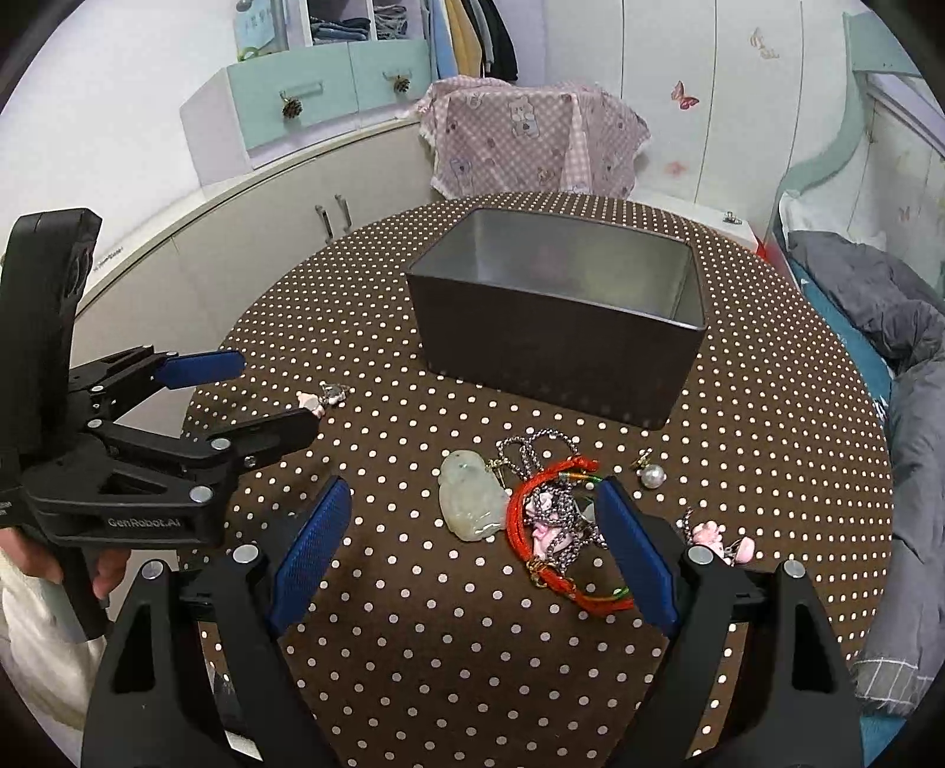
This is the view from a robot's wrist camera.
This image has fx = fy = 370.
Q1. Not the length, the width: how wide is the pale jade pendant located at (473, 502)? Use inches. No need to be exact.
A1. 1 in.

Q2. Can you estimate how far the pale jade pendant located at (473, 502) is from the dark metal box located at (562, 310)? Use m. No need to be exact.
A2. 0.09 m.

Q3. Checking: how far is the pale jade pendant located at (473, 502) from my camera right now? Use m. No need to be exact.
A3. 0.15 m.

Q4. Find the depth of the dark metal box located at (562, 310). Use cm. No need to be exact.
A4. 15 cm.

